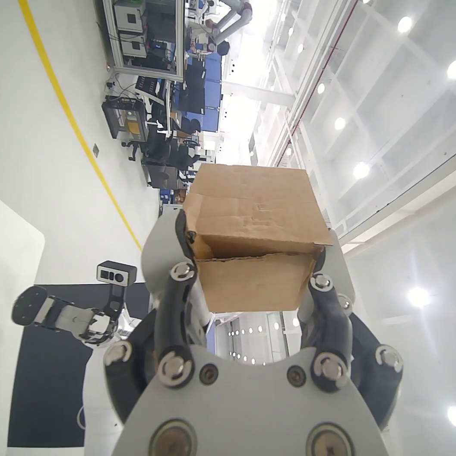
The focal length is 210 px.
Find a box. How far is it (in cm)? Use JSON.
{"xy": [257, 233], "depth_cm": 10.2}
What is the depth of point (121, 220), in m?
3.16
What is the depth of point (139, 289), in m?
1.14
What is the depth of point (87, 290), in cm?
107.3
